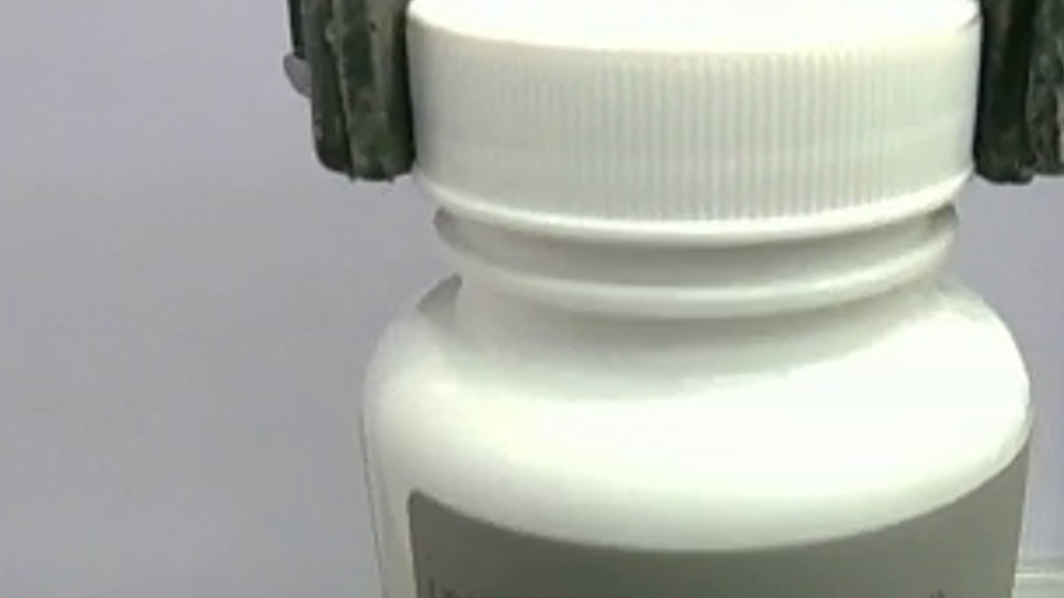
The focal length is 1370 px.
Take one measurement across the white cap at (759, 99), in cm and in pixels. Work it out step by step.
Actual size ≈ 3.5 cm
Edges: (414, 99), (974, 99)
Apparent size = 974 − 414 = 560 px
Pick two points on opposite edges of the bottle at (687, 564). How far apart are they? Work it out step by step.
Actual size ≈ 4.6 cm
Edges: (383, 564), (1013, 564)
Apparent size = 1013 − 383 = 630 px
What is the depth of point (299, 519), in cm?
90.3
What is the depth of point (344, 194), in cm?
80.1
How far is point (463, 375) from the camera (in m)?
0.091
